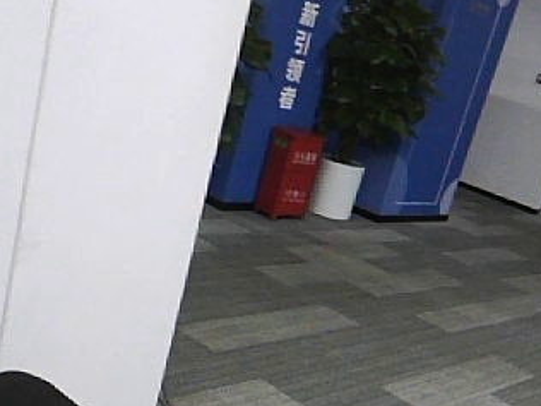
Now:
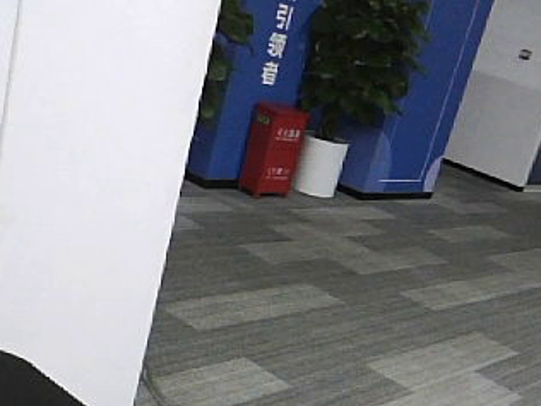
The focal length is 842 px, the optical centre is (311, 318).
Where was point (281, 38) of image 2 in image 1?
[299, 64]
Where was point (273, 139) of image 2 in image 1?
[289, 162]
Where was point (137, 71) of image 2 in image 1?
[159, 98]
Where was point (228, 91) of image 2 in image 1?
[246, 116]
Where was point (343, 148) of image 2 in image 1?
[359, 171]
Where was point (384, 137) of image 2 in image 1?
[400, 161]
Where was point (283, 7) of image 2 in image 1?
[301, 33]
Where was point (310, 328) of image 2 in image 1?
[326, 349]
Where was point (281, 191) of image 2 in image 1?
[298, 213]
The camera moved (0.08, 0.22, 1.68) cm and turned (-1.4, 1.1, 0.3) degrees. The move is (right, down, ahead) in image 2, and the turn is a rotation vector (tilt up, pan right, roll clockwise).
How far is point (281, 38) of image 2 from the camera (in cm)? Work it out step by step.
Match in image 1: (299, 64)
Lens distortion: small
With the camera's turn undone = (299, 64) rotated by (1.4, -1.1, -0.3) degrees = (281, 41)
Disparity in y = 41 − 38 = 3 px, too small to triangulate
Estimated depth ≈ 498.8 cm
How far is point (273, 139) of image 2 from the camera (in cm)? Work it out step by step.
Match in image 1: (289, 162)
Lens distortion: small
With the camera's turn undone = (289, 162) rotated by (1.4, -1.1, -0.3) degrees = (272, 141)
Disparity in y = 141 − 139 = 2 px, too small to triangulate
Estimated depth ≈ 504.2 cm
